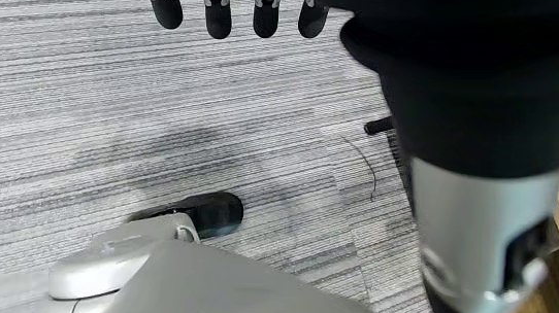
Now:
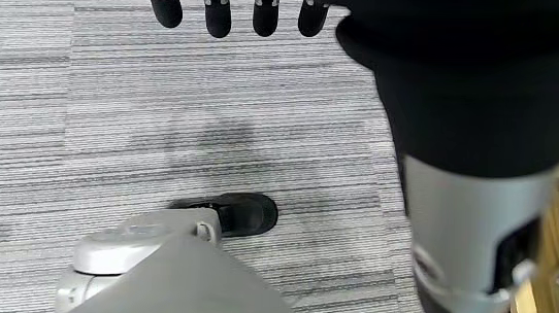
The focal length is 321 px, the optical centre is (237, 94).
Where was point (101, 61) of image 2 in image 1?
[33, 74]
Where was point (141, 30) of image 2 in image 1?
[76, 37]
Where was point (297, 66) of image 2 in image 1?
[246, 61]
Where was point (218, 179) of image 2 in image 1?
[178, 184]
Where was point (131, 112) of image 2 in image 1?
[74, 127]
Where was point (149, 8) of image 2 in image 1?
[82, 14]
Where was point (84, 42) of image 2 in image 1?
[9, 56]
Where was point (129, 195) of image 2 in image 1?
[82, 215]
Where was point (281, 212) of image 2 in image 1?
[246, 206]
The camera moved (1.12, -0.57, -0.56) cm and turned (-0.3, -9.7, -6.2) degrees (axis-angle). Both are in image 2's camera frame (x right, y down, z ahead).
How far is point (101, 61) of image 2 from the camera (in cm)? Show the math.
Match in image 1: (33, 74)
Lens distortion: small
Corrected for the turn = (33, 74) rotated by (0.3, 9.7, 6.2) degrees = (105, 57)
Parallax in x = 105 − 101 = 4 px, too small to triangulate
Depth ≈ 57.7 cm
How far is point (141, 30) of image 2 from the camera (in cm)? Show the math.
Match in image 1: (76, 37)
Lens distortion: small
Corrected for the turn = (76, 37) rotated by (0.3, 9.7, 6.2) degrees = (146, 26)
Parallax in x = 146 − 141 = 5 px, too small to triangulate
Depth ≈ 59.6 cm
